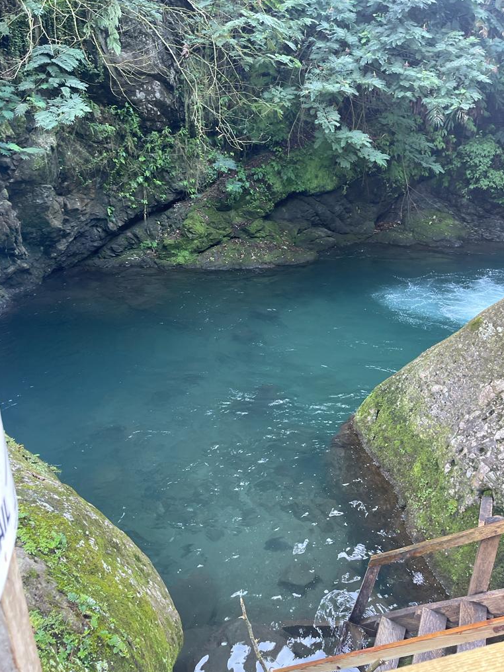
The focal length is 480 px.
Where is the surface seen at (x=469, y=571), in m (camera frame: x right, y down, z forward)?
(2.00, 2.16, 4.37)

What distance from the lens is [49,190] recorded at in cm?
1089

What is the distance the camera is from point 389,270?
545 inches

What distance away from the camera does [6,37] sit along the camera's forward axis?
9.51 m

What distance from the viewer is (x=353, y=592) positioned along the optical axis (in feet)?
14.8

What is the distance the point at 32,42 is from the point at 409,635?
1137 cm

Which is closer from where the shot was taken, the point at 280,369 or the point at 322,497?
the point at 322,497

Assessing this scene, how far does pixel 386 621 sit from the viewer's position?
3.93 meters

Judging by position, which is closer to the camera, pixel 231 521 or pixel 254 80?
pixel 231 521

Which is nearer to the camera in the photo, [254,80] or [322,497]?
[322,497]

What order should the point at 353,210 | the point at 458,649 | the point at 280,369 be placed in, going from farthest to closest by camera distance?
the point at 353,210 → the point at 280,369 → the point at 458,649

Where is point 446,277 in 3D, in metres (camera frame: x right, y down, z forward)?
(5.47, -1.66, 13.39)

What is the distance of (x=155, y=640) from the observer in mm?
3255

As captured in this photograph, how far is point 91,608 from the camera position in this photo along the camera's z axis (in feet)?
9.52

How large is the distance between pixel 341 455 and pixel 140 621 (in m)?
3.63

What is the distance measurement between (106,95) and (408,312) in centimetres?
903

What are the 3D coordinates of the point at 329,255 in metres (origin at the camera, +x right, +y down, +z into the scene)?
(2.40, -2.52, 14.81)

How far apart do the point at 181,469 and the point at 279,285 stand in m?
7.35

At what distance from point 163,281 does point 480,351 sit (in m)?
9.13

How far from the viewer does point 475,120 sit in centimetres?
1615

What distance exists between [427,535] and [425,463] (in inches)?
29.3

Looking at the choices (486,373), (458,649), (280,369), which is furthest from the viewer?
(280,369)

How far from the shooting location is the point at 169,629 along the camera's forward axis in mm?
3588
